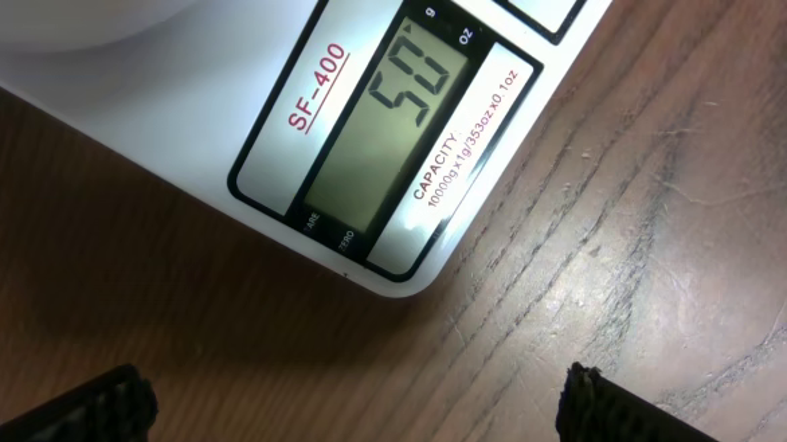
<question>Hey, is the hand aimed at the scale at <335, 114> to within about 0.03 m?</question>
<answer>no</answer>
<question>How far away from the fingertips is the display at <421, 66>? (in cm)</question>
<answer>8.2</answer>
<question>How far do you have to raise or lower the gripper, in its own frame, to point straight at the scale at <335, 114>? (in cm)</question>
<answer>up 5.2</answer>
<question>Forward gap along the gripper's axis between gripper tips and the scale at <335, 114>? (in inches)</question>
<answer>1.7</answer>
